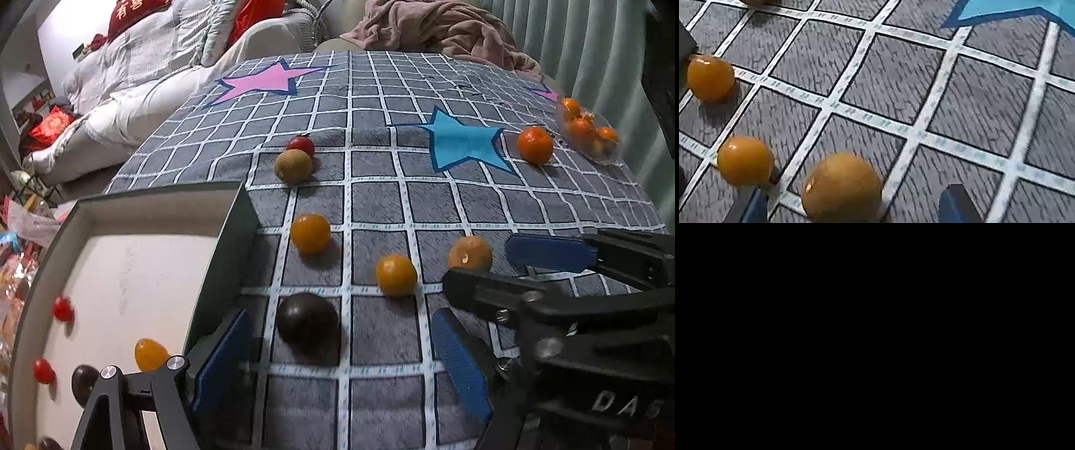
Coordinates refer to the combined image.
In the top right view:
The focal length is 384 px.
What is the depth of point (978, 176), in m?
0.129
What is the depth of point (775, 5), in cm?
20.6
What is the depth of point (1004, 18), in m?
0.163
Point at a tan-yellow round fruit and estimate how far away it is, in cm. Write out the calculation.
Position in the image: (841, 189)
Edge pixels: (806, 177), (879, 208)
Apparent size = √((879 − 806)² + (208 − 177)²) = 79 px
True size ≈ 2.6 cm
Distance from the camera = focal length × true size ÷ apparent size = 384 × 2.6 ÷ 79 = 12.6 cm
